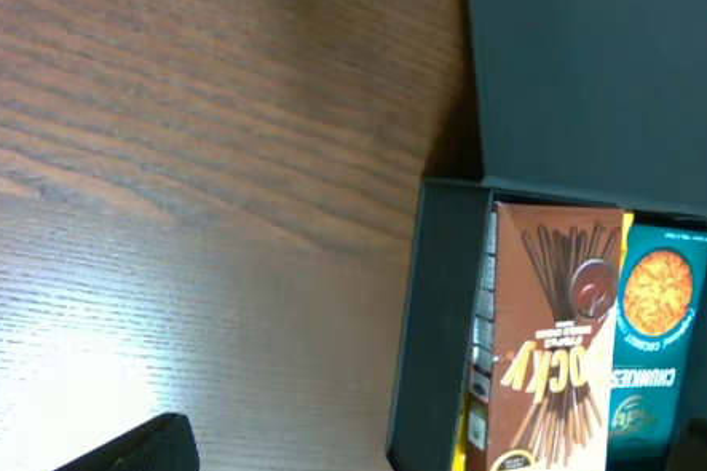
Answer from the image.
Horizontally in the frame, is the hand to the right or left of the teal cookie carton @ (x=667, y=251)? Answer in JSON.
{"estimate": "left"}
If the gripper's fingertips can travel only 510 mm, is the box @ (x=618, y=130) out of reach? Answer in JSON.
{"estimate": false}
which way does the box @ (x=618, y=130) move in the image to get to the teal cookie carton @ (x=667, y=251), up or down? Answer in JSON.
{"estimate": "down"}
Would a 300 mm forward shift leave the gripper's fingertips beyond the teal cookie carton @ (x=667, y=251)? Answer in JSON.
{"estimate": true}
